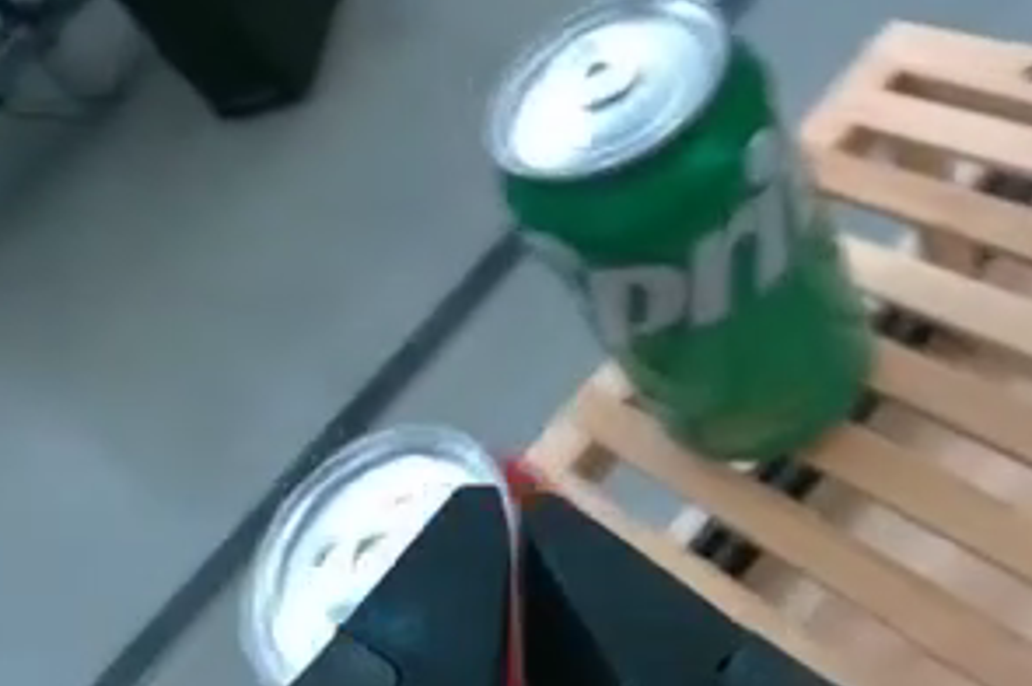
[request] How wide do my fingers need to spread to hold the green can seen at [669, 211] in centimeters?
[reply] 5.7 cm or so.
